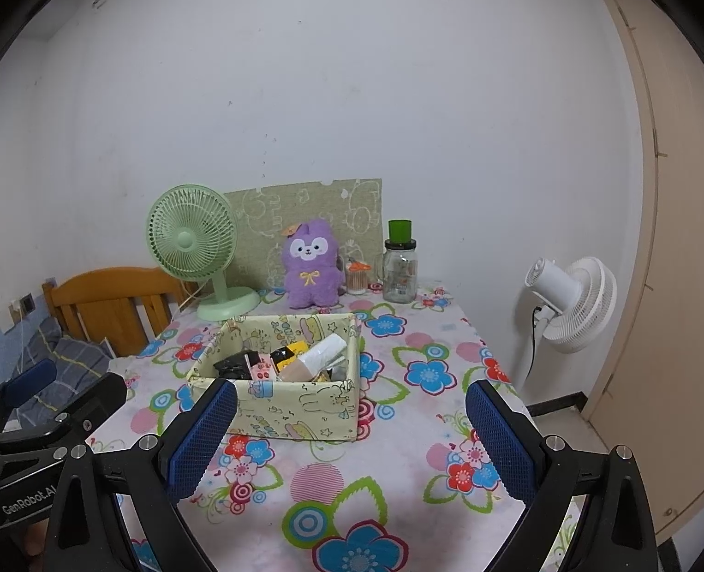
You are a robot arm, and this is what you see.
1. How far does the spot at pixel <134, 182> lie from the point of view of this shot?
64.9 cm
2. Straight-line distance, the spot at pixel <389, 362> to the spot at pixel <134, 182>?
89.0 cm
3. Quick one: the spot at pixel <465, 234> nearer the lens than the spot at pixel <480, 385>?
No
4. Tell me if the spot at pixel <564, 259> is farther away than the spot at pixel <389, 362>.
Yes
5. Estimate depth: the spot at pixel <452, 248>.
75.3 cm
